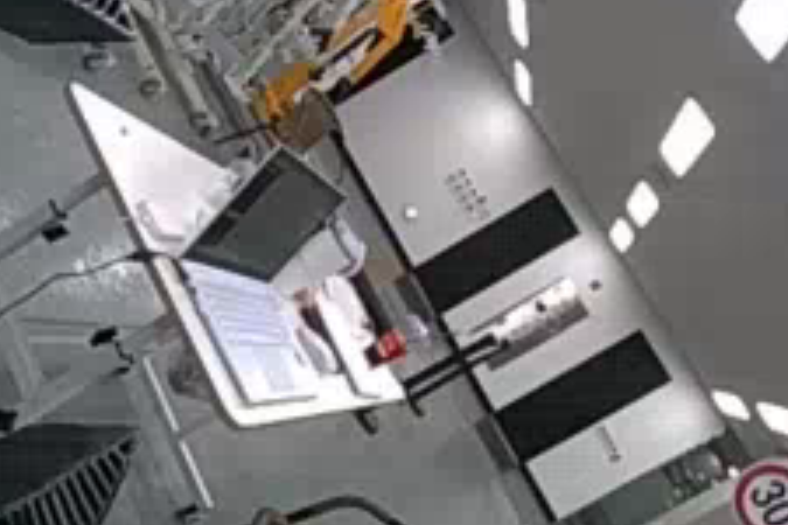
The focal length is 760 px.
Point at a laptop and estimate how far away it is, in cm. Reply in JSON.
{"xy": [285, 201], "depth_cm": 128.0}
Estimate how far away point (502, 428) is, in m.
9.280
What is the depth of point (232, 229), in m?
1.199
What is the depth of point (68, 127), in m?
2.888
